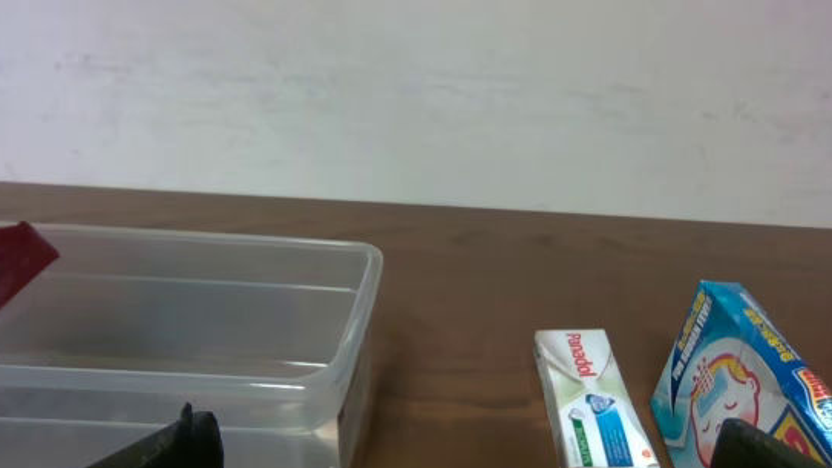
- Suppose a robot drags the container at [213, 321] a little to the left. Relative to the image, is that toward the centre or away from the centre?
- away from the centre
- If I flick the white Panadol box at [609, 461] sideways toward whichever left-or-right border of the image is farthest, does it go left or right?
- left
